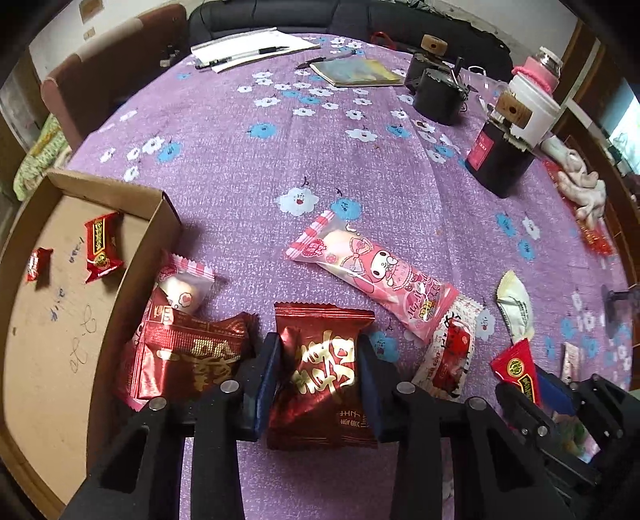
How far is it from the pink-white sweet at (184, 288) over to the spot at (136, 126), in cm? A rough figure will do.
23cm.
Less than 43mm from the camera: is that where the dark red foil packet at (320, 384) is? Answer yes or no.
No.
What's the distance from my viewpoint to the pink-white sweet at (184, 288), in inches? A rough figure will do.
5in.
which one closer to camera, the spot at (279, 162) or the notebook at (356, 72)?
The spot at (279, 162).
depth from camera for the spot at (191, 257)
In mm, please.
139mm.
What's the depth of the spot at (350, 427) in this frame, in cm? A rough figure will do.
9cm.
